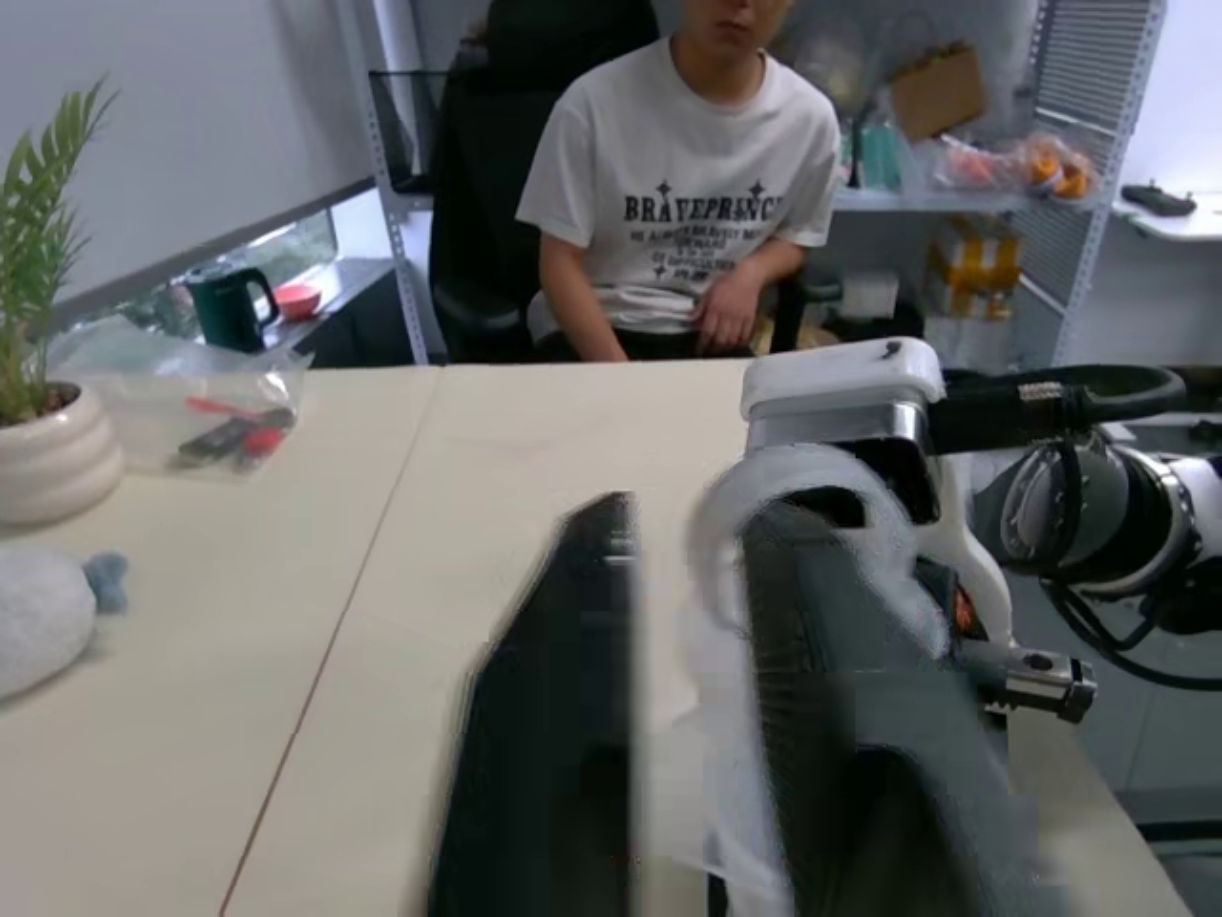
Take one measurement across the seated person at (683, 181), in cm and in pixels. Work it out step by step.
Real size ≈ 49.9 cm
Endpoints: (527, 181), (837, 181)
Apparent size = 837 - 527 = 310 px
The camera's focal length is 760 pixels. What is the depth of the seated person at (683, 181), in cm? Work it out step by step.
Depth = focal length * real size / apparent size = 760 * 49.9 / 310 = 122.3 cm
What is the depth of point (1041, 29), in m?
1.614
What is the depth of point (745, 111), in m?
1.094
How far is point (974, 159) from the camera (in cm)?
151.1
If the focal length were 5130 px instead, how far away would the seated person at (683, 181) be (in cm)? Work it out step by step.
Depth = focal length * real size / apparent size = 5130 * 49.9 / 310 = 825.8 cm
